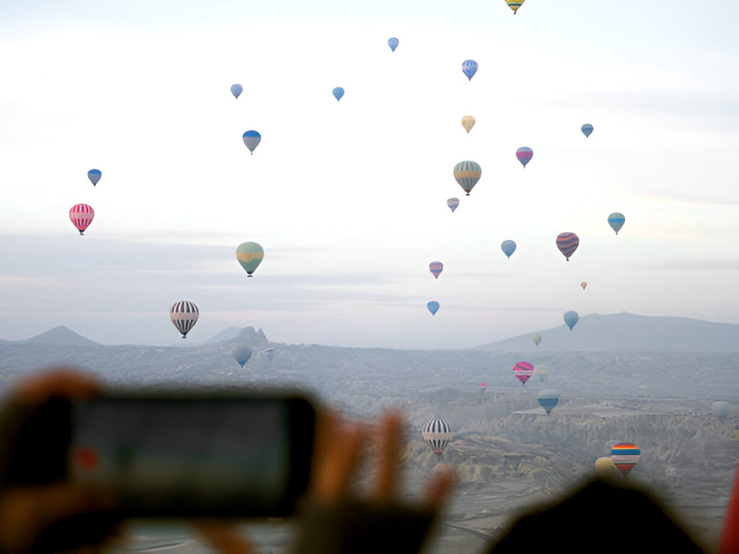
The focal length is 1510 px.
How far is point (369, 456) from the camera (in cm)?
87.0
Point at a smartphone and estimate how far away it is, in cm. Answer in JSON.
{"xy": [193, 451], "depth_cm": 85.4}
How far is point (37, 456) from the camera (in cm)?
87.1
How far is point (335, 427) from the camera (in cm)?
86.7
